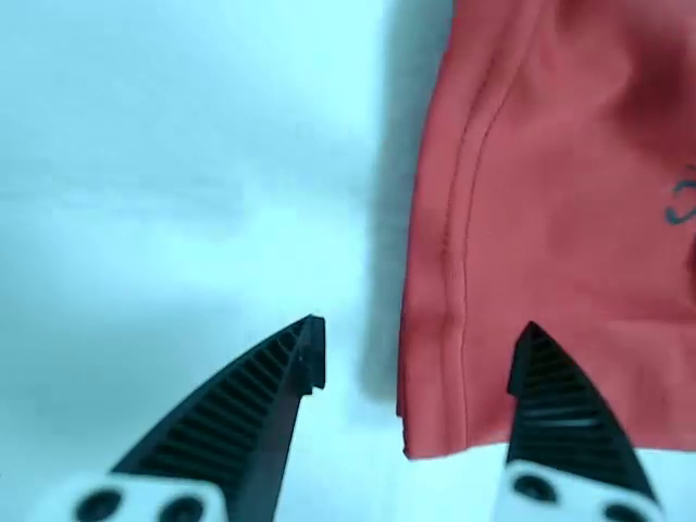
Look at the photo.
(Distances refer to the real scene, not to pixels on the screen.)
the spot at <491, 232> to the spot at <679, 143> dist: 5.5 cm.
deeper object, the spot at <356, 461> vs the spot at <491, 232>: The spot at <356, 461>.
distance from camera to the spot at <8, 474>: 19.0 cm.
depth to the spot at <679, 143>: 13.4 cm.
